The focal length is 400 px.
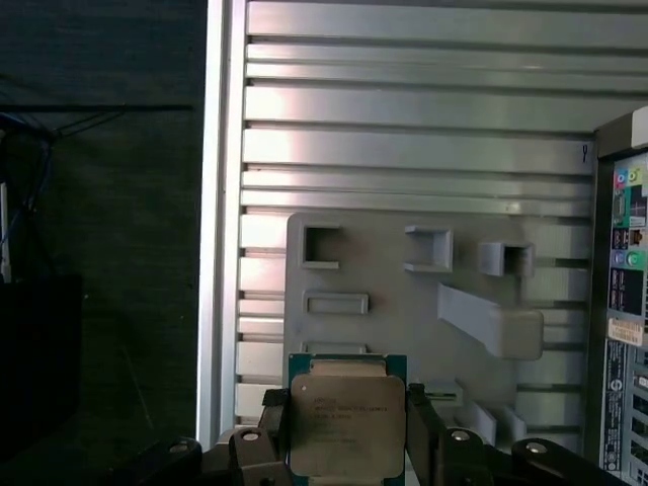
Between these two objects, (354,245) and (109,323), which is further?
(109,323)

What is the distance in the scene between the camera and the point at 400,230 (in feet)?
1.214

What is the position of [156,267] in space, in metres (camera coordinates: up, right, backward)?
(-0.063, -0.508, -1.230)

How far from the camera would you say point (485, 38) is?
1.226 feet

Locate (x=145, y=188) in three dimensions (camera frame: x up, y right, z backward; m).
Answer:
(0.179, -0.544, -1.231)

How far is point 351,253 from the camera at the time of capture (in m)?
0.370

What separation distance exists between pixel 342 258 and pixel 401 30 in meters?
0.221

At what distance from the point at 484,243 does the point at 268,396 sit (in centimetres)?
27.9

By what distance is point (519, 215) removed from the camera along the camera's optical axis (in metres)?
0.376

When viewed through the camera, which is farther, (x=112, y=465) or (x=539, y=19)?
(x=112, y=465)

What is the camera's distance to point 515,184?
1.230 ft

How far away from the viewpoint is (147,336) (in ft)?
4.032

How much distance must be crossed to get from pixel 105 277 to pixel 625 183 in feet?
4.237

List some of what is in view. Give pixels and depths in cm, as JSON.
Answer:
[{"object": "grey tray", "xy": [385, 278], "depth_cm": 37.0}]

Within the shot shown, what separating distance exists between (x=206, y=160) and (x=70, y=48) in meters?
1.217

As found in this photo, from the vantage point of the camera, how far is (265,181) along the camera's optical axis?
14.86 inches

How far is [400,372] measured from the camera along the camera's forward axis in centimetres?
16.3

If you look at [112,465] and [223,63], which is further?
[112,465]
